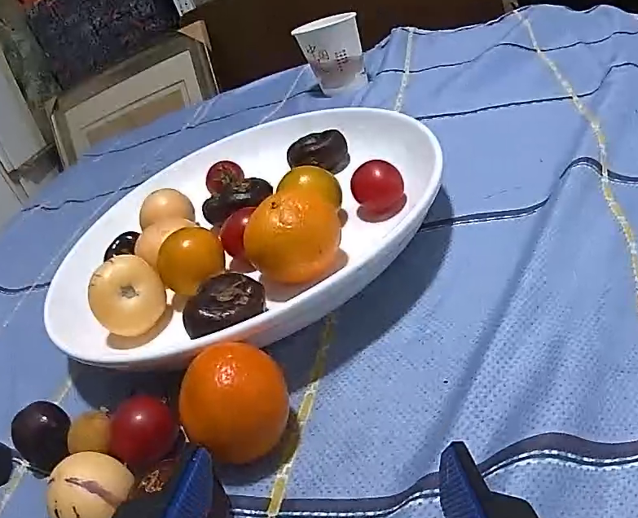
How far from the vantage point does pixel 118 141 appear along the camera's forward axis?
0.77 meters

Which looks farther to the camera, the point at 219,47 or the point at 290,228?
the point at 219,47

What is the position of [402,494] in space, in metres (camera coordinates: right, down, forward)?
(0.027, 0.077, 0.150)

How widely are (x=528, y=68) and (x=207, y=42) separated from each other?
1.16 metres

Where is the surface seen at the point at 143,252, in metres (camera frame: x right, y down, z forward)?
(-0.107, -0.006, 0.295)

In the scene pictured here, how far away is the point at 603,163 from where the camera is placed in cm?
24.8

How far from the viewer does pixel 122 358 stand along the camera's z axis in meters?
0.20

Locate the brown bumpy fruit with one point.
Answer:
(160, 478)

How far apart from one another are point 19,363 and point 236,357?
23.5 centimetres

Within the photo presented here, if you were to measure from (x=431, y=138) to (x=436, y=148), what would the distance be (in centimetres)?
1.5

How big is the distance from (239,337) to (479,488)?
0.396ft

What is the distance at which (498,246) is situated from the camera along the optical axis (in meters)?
0.24

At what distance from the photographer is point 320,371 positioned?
213mm

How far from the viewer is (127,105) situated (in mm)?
1468

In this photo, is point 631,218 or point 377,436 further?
point 631,218

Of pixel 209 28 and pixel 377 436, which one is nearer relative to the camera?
pixel 377 436

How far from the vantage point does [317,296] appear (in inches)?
7.71

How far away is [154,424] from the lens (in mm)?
191
